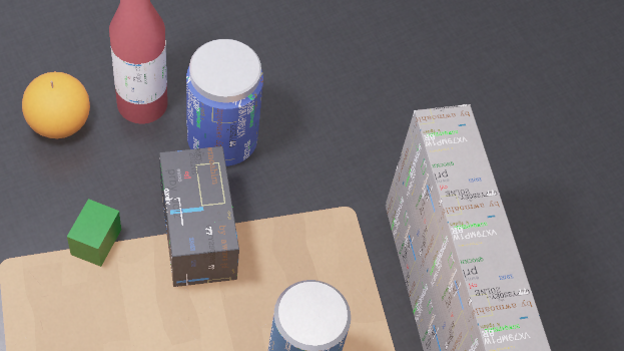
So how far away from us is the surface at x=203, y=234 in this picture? 43.2 in
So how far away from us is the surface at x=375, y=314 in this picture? 45.2 in
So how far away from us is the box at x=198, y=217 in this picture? 43.5 in
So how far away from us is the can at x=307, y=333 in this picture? 39.8 in
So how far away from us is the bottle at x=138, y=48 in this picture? 44.5 in
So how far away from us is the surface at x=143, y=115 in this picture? 48.6 in
